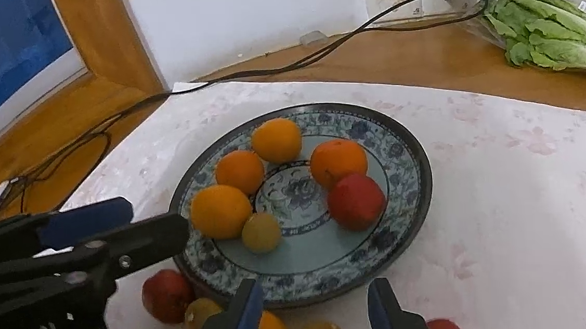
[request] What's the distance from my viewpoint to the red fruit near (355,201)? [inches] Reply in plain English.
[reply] Looking through the camera, the red fruit near (355,201) is about 6.5 inches away.
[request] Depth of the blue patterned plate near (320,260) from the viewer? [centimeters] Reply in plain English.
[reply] From the viewpoint of this photo, the blue patterned plate near (320,260) is 17.5 centimeters away.
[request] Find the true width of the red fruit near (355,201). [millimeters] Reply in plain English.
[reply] The red fruit near (355,201) has a width of 29 millimeters.
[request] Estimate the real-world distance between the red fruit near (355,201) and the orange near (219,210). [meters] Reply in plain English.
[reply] Between the red fruit near (355,201) and the orange near (219,210), the distance is 0.078 meters.
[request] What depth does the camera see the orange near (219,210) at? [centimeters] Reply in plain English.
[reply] The range from the camera to the orange near (219,210) is 18.1 centimeters.
